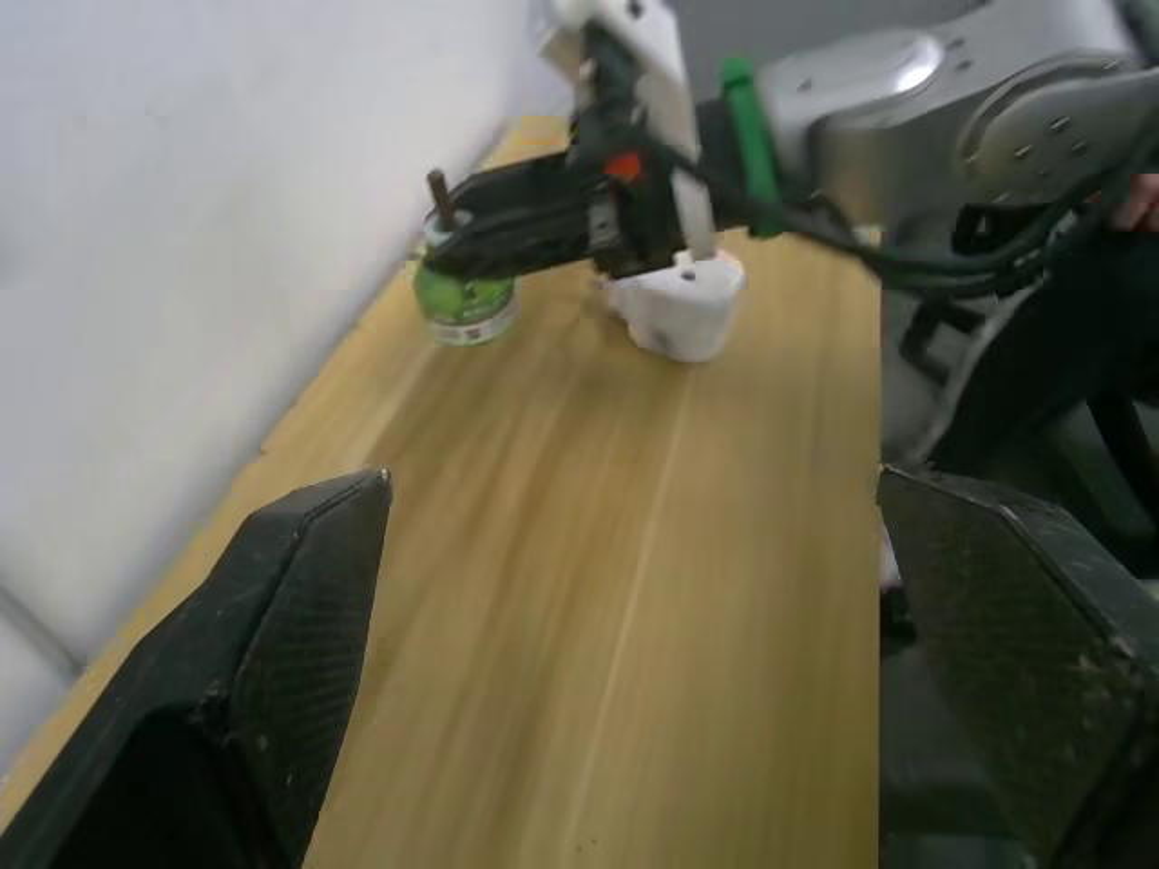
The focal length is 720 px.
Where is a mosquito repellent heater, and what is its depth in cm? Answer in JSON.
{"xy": [680, 308], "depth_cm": 35.4}
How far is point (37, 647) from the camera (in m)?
0.257
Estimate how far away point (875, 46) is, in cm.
23.1
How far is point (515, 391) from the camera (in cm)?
36.7
